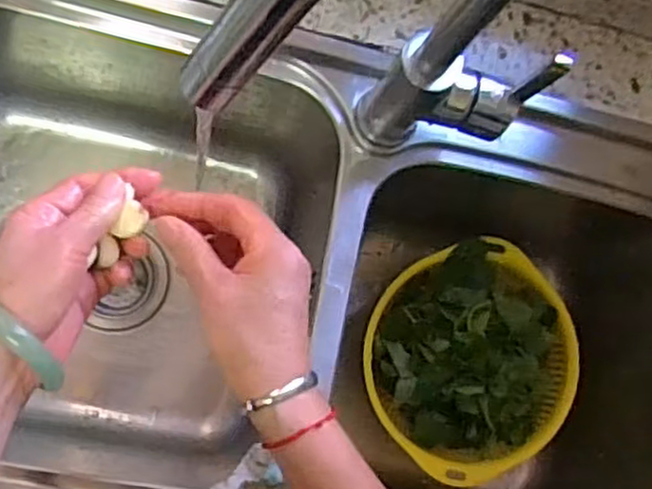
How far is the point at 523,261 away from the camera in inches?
27.33

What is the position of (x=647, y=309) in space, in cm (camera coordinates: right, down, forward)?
(29.7, 6.3, 67.2)

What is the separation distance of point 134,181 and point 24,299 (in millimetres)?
105

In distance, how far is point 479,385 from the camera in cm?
64.1

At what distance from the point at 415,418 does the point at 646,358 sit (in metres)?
0.217

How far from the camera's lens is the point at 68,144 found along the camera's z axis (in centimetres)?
72.1

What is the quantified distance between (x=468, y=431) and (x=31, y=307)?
0.465m

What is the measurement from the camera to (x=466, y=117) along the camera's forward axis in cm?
51.2

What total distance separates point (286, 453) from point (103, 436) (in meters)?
0.396

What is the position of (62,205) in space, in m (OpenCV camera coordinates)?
(-0.148, -0.021, 0.390)

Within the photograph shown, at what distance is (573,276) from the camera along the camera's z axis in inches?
29.60

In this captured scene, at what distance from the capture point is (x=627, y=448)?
64.9 centimetres

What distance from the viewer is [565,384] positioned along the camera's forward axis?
69.4cm

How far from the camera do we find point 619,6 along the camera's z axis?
0.601 meters

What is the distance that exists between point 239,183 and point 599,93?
0.342 meters

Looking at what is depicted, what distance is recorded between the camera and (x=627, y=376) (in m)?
0.672

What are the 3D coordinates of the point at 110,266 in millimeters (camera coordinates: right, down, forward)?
(-126, 14, 406)

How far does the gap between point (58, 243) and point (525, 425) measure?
504 millimetres
